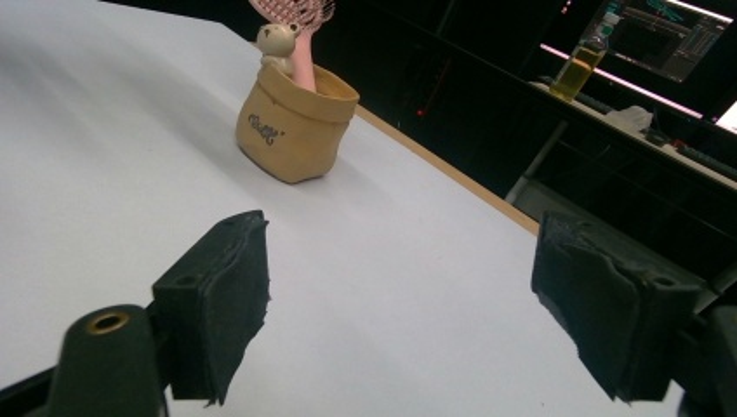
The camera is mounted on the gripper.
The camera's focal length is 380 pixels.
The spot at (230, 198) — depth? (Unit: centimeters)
25.5 cm

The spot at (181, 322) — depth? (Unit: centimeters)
6.2 cm

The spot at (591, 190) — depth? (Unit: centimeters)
154.9 cm

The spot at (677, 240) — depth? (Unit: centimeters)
142.6 cm

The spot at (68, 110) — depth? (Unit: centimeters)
26.5 cm

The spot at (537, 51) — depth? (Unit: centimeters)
145.1 cm

